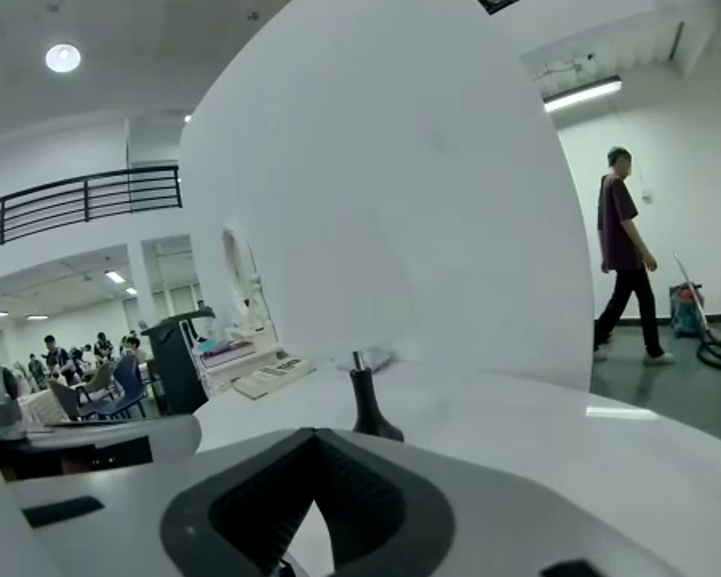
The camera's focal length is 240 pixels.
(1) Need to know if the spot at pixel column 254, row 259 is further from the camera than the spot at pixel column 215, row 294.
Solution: no
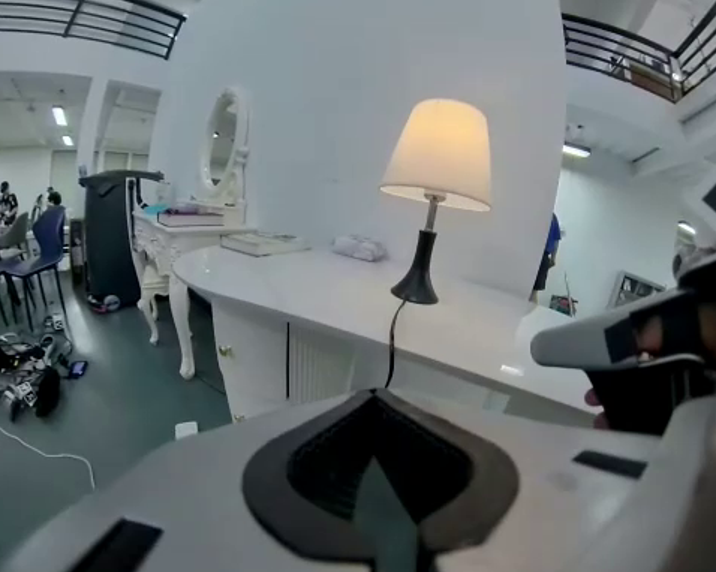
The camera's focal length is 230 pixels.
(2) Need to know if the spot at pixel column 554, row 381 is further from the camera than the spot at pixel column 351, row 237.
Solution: no
